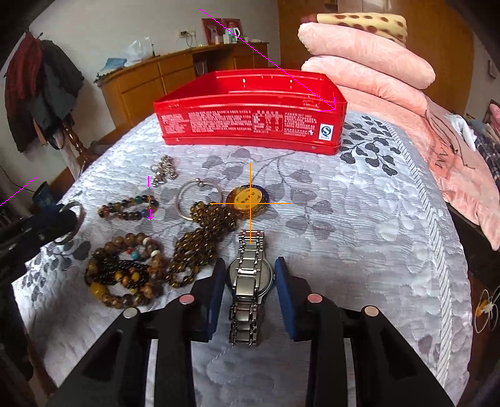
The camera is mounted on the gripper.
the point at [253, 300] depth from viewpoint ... 11 cm
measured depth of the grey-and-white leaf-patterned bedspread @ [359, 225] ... 14 cm
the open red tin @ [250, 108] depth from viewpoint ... 19 cm
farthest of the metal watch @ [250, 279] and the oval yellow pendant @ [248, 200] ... The oval yellow pendant
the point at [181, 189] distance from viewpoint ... 18 cm
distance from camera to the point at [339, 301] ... 11 cm
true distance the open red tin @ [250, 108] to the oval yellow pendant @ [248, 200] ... 11 cm
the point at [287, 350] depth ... 9 cm
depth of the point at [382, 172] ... 19 cm
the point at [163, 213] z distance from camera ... 17 cm
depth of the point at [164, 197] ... 19 cm
